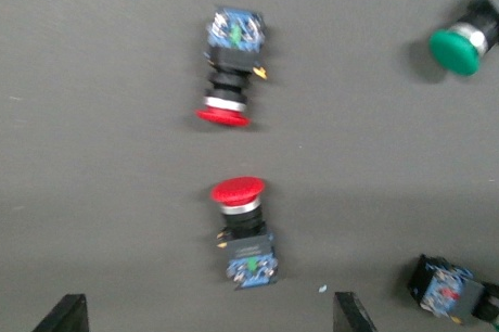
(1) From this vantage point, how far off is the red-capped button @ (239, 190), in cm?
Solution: roughly 30.0 centimeters
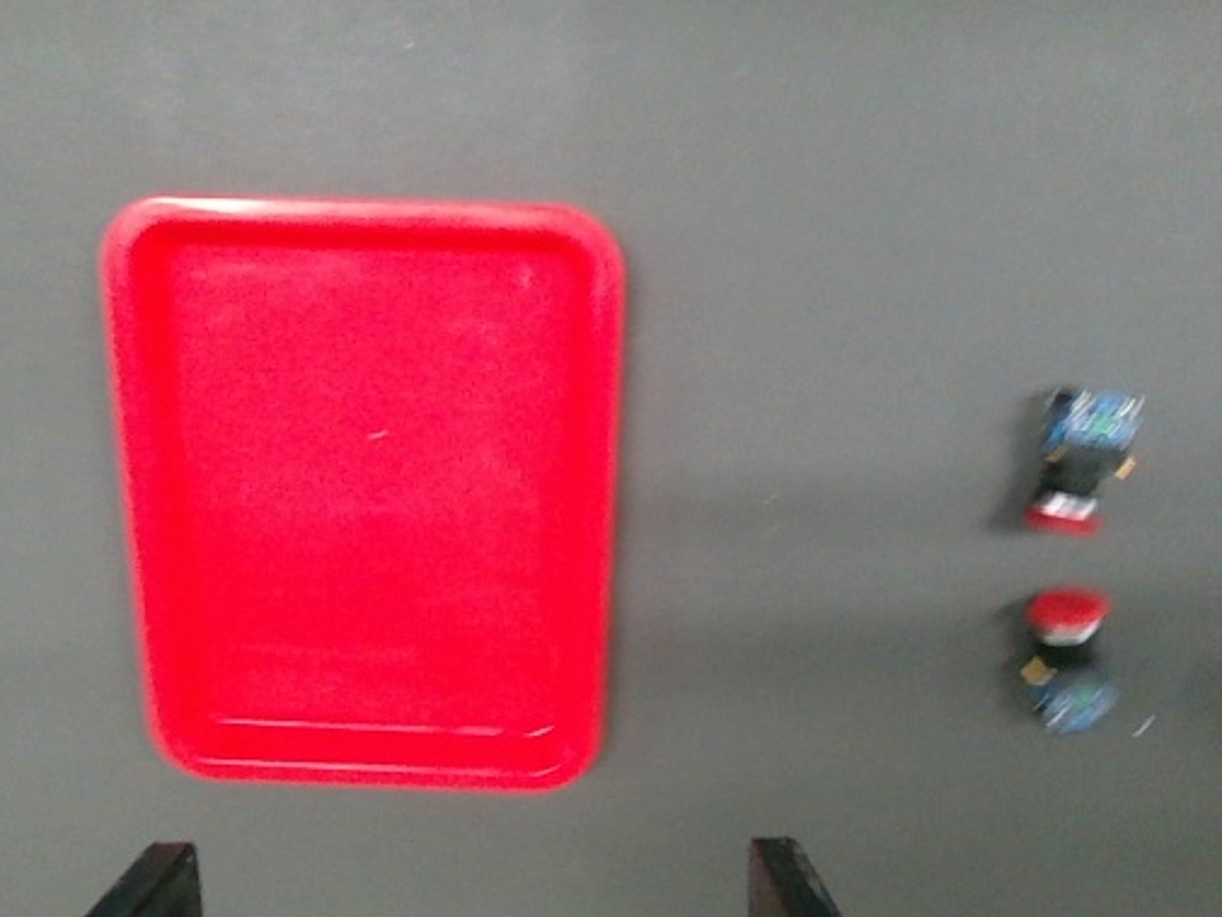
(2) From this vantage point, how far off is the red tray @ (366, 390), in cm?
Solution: roughly 51.8 centimeters
